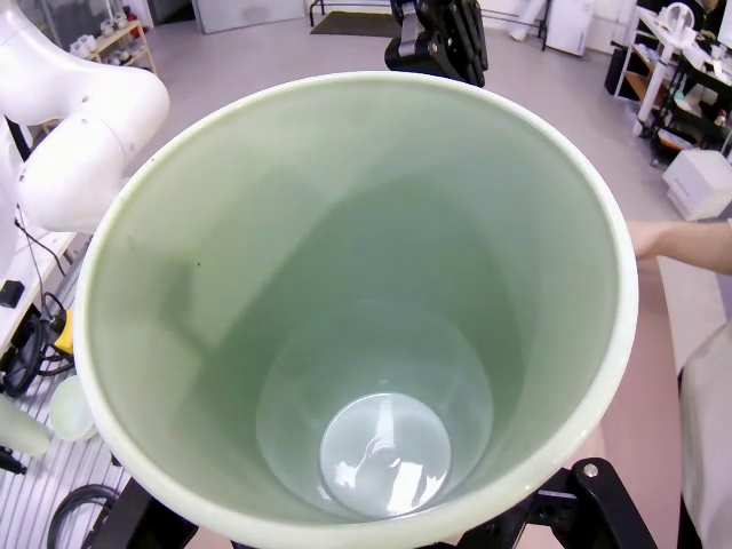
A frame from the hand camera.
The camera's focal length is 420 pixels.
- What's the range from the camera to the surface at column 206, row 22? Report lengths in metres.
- ~3.23 m.
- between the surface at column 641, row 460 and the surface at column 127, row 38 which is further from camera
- The surface at column 127, row 38.
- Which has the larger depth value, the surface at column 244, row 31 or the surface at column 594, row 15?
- The surface at column 244, row 31.
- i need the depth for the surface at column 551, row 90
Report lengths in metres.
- ~2.45 m.
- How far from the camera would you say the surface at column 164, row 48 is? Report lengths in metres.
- ~3.22 m.
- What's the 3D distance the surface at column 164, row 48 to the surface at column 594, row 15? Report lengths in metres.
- ~3.97 m.
